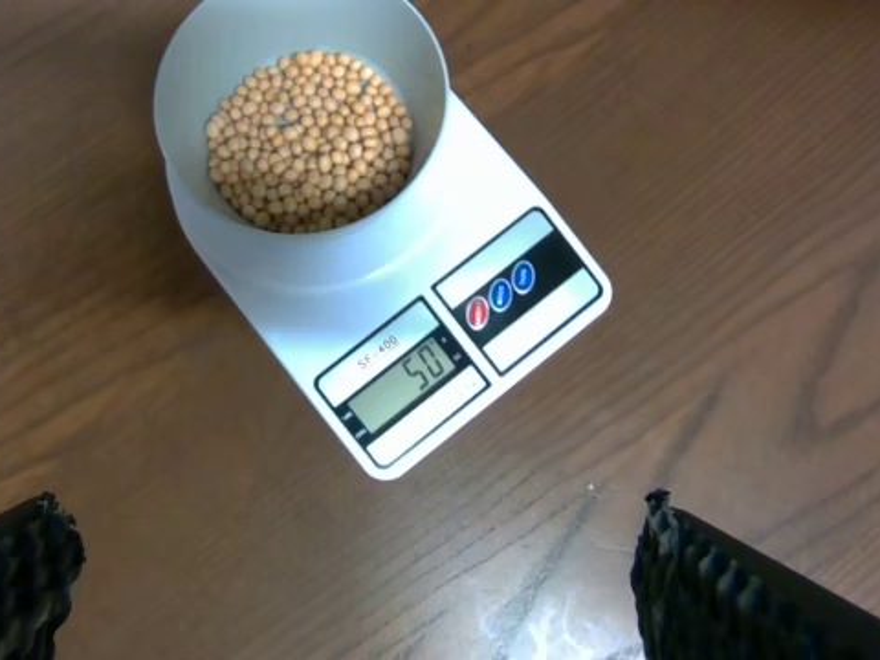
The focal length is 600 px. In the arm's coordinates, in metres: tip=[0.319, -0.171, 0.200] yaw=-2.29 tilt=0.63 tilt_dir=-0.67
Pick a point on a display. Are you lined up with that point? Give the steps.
Display: at (422, 367)
Where the gripper would land if lowered vertically: (371, 473)
Offset right in the picture ≈ 0.025 m
Offset up in the picture ≈ 0.049 m
Picture right, in the arm's axes = (cos(yaw), sin(yaw)) = (cos(-2.29), sin(-2.29)) = (-0.659, -0.752)
Picture up, in the arm's axes = (-sin(yaw), cos(yaw)) = (0.752, -0.659)
Move = offset right * picture right + offset up * picture up = 0.025 * (-0.659, -0.752) + 0.049 * (0.752, -0.659) = (0.020, -0.051) m
Goal = tip + move = (0.319, -0.171) + (0.020, -0.051) = (0.339, -0.222) m
Length of the move = sqrt(0.020^2 + (-0.051)^2) = 0.055 m
Lined up (within 0.02 m)? 0.055 >= 0.02, so no
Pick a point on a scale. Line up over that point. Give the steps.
Scale: at (411, 308)
Where the gripper would land if lowered vertically: (371, 473)
Offset right in the picture ≈ 0.019 m
Offset up in the picture ≈ 0.077 m
Picture right, in the arm's axes = (cos(yaw), sin(yaw)) = (cos(-2.29), sin(-2.29)) = (-0.659, -0.752)
Picture up, in the arm's axes = (-sin(yaw), cos(yaw)) = (0.752, -0.659)
Move = offset right * picture right + offset up * picture up = 0.019 * (-0.659, -0.752) + 0.077 * (0.752, -0.659) = (0.045, -0.065) m
Goal = tip + move = (0.319, -0.171) + (0.045, -0.065) = (0.364, -0.236) m
Length of the move = sqrt(0.045^2 + (-0.065)^2) = 0.079 m
Lined up to begin with (within 0.02 m)? 0.079 >= 0.02, so no
